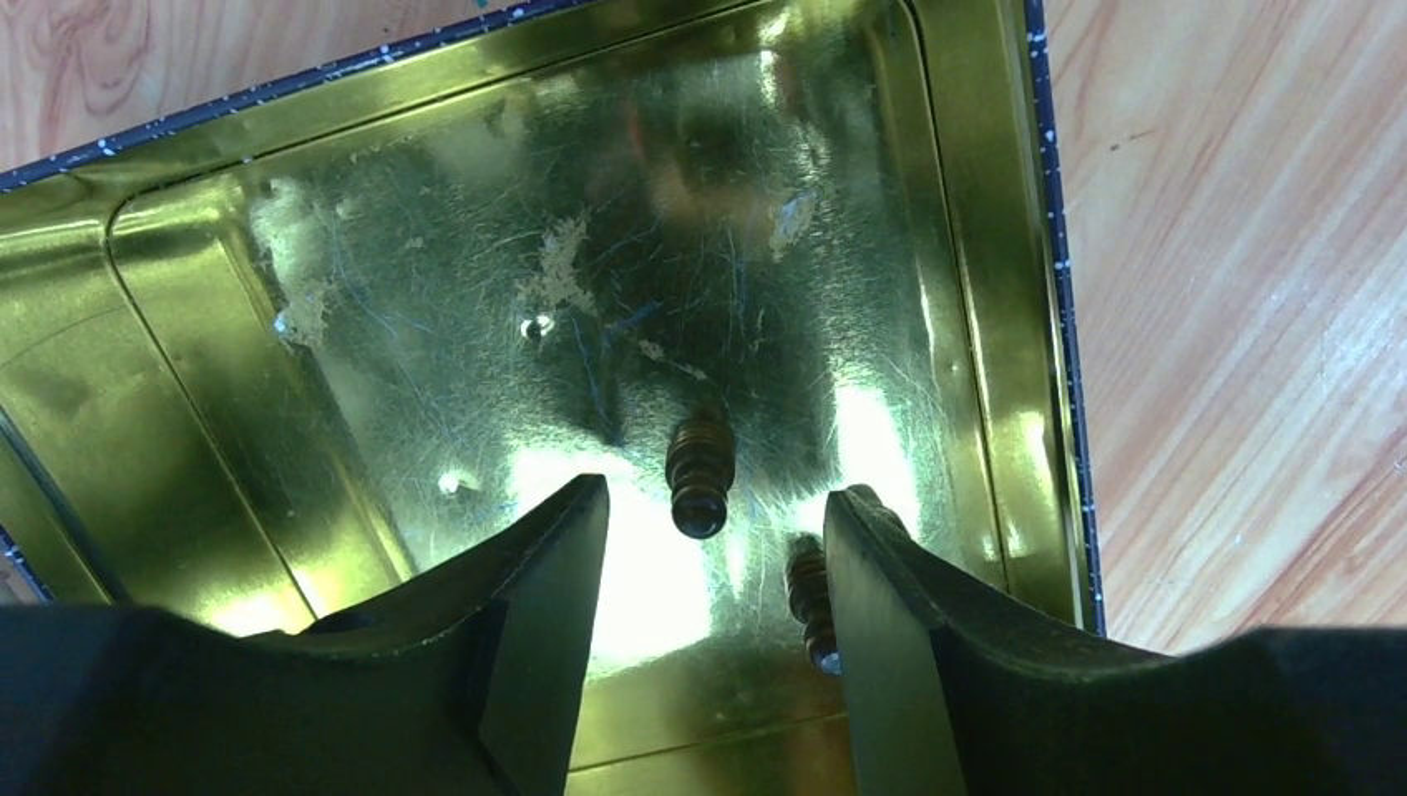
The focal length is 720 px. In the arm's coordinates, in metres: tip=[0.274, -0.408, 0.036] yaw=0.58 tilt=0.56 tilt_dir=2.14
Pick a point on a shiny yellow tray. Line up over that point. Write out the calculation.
Shiny yellow tray: pixel (384, 305)
Where the gripper would land: (712, 494)
Gap right in the image ≈ -0.070 m
Gap up in the image ≈ 0.036 m
Image right, in the arm's axes = (cos(yaw), sin(yaw)) = (cos(0.58), sin(0.58)) = (0.836, 0.548)
Image up, in the arm's axes = (-sin(yaw), cos(yaw)) = (-0.548, 0.836)
Move = gap right × image right + gap up × image up = -0.070 × (0.836, 0.548) + 0.036 × (-0.548, 0.836) = (-0.078, -0.008) m
Goal = tip + move = (0.274, -0.408) + (-0.078, -0.008) = (0.196, -0.416) m
Length of the move = √((-0.078)² + (-0.008)²) = 0.078 m
Lined up already (within 0.02 m)? 0.078 ≥ 0.02, so no
